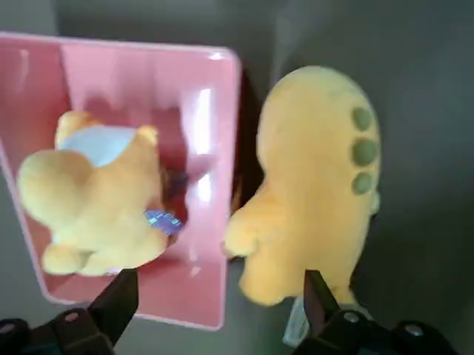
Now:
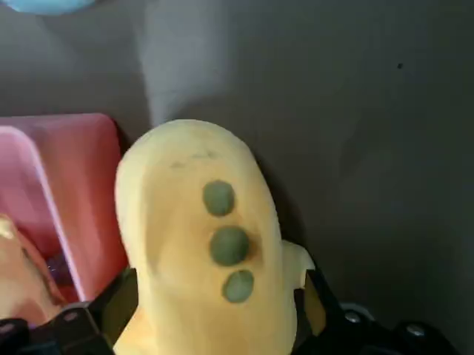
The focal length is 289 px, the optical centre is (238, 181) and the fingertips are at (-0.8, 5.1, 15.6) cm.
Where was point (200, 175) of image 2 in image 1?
[349, 102]
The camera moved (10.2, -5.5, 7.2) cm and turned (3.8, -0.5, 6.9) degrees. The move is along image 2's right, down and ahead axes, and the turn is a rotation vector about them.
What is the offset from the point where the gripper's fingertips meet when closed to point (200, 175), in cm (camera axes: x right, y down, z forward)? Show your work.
Same point in image 1: (349, 102)
Lens distortion: small
Corrected for the turn = (349, 102) rotated by (-3.8, 0.5, -6.9) degrees = (341, 109)
Parallax in x = 341 - 200 = 141 px
Pixels from centre = 341 - 238 = 103 px
Depth = (focal length · move right - pixels from centre · move ahead) / parallax = (289 · 10.2 - 103 · 7.2) / 141 = (2947.8 - 741.6) / 141 = 2206.2 / 141 = 15.6 cm
Right of the camera = (x - centre x) · depth / focal length = (200 - 238) · 15.6 / 289 = -2.1 cm
Down from the camera = (y - centre y) · depth / focal length = (175 - 181) · 15.6 / 289 = -0.3 cm
From the fingertips = (right, down, depth) - fingertips = (-2.1, -0.3, 15.6) - (-0.8, 5.1, 15.6) = (-1.3, -5.4, 0.0) cm
Between the fingers? no
